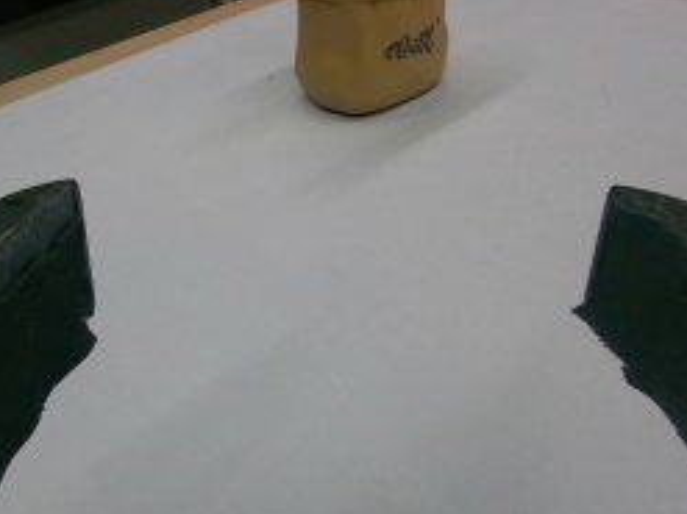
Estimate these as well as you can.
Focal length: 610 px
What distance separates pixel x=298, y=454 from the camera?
~16.9 centimetres
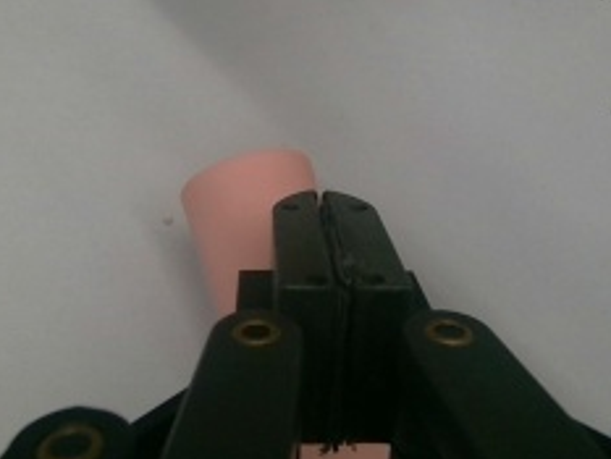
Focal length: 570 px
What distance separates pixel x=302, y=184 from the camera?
~10.6 centimetres
